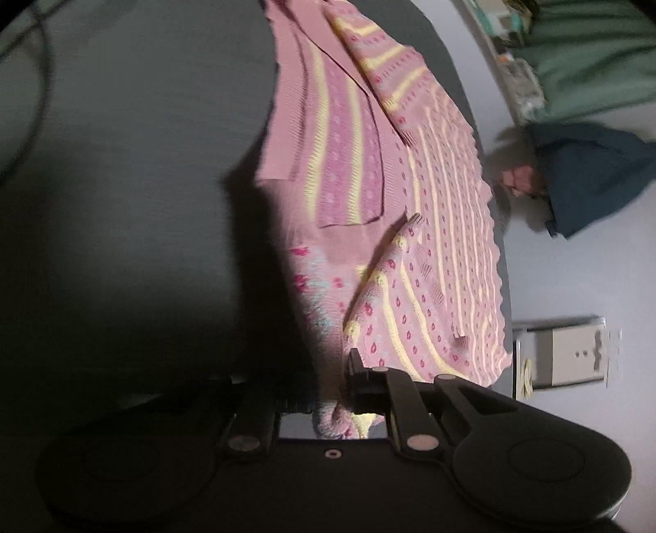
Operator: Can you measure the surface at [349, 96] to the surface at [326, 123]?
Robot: 5.0 centimetres
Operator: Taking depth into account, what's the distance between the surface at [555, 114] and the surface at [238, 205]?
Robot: 151.2 centimetres
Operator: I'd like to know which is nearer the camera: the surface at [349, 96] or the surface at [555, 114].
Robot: The surface at [349, 96]
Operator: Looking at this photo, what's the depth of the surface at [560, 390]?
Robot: 130.7 centimetres
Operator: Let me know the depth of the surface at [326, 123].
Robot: 19.3 centimetres
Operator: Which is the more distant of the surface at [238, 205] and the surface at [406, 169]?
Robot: The surface at [406, 169]
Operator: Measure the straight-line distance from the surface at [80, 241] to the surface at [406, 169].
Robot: 26.9 centimetres
